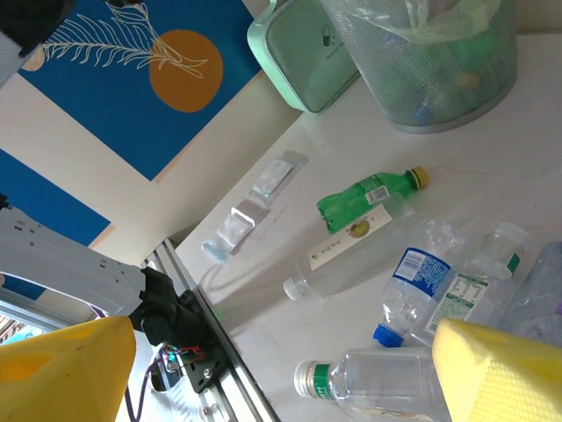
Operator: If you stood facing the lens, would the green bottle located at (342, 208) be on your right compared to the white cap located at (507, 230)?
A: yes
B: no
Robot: A
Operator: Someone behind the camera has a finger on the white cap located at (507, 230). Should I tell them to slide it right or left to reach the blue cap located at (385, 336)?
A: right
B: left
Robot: B
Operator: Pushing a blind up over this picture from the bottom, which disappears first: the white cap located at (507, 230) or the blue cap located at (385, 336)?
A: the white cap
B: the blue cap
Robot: B
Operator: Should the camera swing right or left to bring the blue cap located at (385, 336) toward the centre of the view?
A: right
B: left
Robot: A
